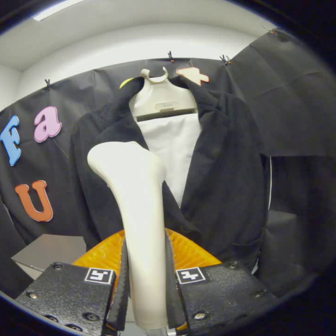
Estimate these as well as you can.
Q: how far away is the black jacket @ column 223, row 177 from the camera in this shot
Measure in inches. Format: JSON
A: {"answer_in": 10.7}
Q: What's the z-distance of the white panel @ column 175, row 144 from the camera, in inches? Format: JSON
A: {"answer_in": 10.9}
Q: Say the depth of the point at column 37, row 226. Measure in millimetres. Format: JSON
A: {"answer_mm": 611}
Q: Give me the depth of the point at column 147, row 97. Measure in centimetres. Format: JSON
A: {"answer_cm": 28.7}
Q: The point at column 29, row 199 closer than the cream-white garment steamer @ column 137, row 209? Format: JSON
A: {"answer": false}
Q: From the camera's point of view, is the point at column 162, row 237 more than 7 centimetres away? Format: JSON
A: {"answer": true}
